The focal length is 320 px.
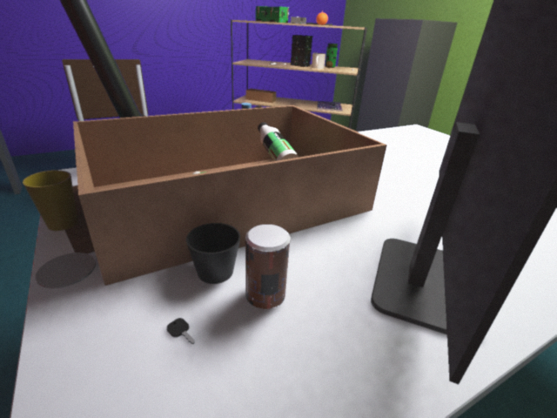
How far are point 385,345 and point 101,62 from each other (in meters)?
0.860

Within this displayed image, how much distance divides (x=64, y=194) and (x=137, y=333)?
0.347 m

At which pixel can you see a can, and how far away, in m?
(266, 266), 0.461 m

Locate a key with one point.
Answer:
(179, 329)

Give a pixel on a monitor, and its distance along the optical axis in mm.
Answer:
[484, 188], 345 mm

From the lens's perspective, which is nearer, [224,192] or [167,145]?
[224,192]

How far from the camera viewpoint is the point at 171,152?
0.887m

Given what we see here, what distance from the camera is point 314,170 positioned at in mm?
647

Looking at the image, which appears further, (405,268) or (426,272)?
(405,268)

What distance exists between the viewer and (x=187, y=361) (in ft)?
1.397

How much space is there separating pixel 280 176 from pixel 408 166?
2.093 feet

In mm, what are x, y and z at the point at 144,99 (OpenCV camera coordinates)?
(-883, -718, 2120)

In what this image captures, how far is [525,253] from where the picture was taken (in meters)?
0.224

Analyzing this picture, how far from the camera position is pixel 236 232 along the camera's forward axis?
1.848 ft

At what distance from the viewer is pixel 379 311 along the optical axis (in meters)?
0.514

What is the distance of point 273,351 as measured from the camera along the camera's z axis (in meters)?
0.446

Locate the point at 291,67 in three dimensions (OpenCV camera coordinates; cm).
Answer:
(7.2, -80.3, 183.3)

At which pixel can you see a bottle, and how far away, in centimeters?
(275, 143), 80.5 centimeters

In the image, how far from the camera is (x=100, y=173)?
82.1cm

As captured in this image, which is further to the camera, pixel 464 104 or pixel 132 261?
pixel 464 104

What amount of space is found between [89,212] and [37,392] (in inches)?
9.03
